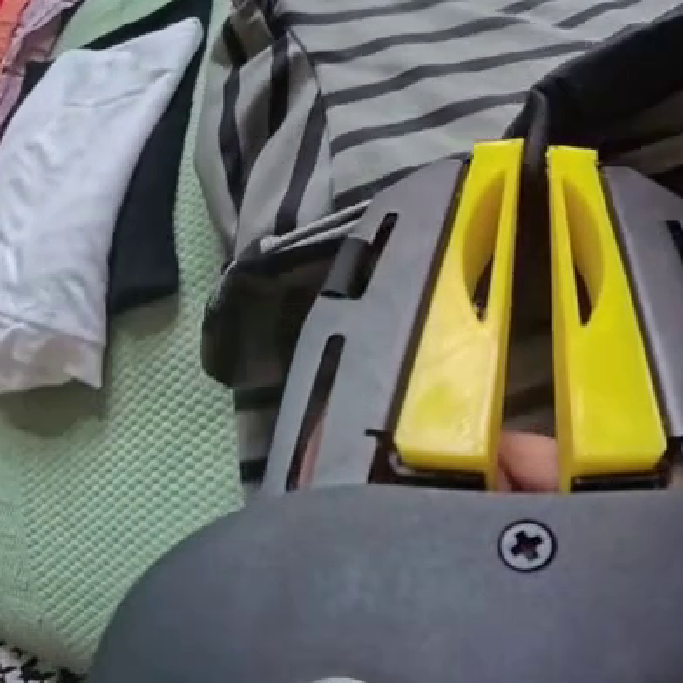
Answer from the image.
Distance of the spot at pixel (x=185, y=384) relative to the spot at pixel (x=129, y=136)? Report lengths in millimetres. roughly 222 millimetres
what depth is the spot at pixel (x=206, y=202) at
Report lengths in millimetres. roughly 369 millimetres
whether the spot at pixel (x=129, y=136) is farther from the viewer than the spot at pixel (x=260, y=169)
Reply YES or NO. YES
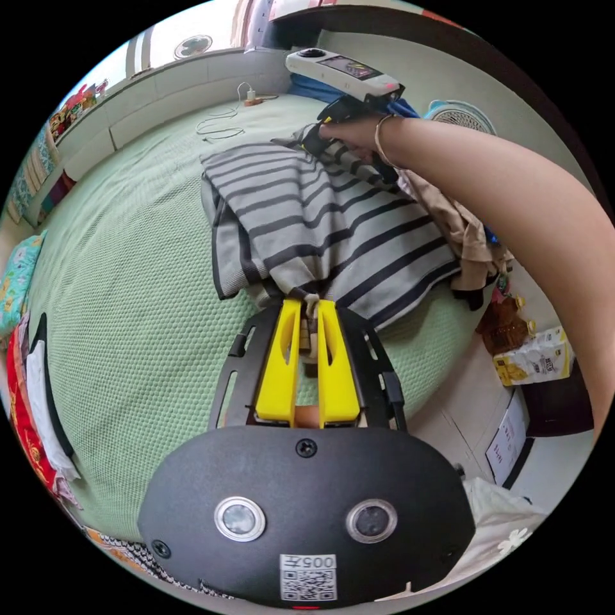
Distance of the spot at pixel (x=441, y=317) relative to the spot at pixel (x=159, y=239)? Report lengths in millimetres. roughly 547 millimetres
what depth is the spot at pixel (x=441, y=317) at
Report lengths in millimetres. roughly 276 millimetres
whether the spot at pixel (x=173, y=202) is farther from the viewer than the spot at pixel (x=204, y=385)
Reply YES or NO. YES
